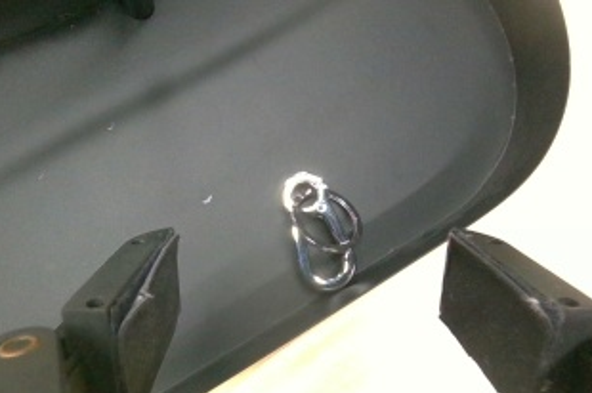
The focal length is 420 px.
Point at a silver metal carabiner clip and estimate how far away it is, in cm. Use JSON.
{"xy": [308, 199], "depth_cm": 17.2}
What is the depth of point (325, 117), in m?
0.178
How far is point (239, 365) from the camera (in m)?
0.162
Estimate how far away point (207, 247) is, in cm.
16.5
